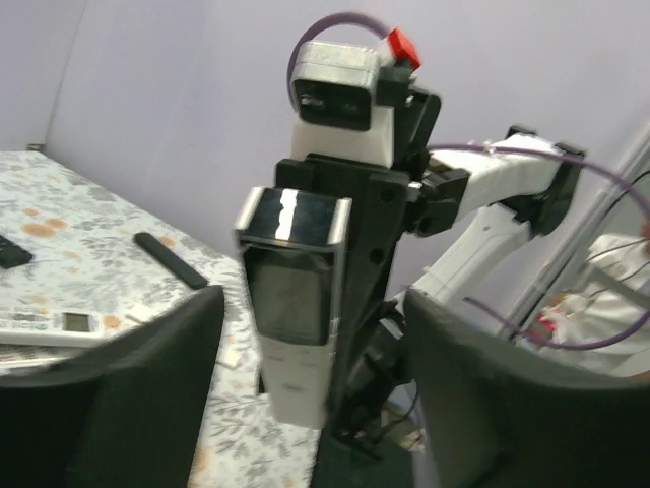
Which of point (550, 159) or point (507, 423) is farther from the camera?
point (550, 159)

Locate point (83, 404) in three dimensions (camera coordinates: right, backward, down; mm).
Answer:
(-41, -68, 27)

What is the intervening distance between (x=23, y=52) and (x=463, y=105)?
0.793 m

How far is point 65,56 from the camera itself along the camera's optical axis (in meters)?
0.789

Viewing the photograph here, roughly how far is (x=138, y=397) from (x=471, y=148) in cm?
41.1

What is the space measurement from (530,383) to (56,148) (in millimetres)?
1013

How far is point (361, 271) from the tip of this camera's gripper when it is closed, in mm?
65

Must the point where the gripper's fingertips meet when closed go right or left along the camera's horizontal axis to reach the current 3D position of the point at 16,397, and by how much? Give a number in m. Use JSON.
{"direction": "left", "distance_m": 0.040}

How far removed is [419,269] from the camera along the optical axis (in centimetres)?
80.9

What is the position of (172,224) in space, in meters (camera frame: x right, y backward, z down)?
(-0.309, -0.848, -0.050)

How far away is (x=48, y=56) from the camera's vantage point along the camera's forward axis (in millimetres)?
753

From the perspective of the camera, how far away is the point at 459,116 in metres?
0.717

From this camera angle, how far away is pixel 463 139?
726 millimetres

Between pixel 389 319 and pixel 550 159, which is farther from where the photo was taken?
pixel 389 319

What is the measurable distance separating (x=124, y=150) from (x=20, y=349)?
1.823 ft

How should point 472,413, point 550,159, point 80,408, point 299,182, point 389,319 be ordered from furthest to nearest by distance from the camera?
point 389,319 > point 550,159 > point 299,182 > point 472,413 > point 80,408

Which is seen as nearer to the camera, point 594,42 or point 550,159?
point 550,159

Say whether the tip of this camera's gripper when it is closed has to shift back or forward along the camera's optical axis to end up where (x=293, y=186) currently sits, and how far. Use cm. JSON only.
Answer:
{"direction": "forward", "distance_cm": 6.9}

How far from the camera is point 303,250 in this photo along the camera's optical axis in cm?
11.1

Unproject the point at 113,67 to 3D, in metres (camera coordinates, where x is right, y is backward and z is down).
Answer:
(-0.408, -0.789, -0.360)

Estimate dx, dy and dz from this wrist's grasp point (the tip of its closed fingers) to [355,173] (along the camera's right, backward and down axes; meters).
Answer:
(0.023, -0.073, -0.059)

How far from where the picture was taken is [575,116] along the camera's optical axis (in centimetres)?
68.9

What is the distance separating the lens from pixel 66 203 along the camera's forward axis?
0.668 metres

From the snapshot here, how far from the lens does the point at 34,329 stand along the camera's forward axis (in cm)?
37.6

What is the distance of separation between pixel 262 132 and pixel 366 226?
2.026 ft

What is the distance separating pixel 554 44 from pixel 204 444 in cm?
79.2

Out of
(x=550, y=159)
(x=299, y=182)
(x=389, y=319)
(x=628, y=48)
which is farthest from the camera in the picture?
(x=628, y=48)
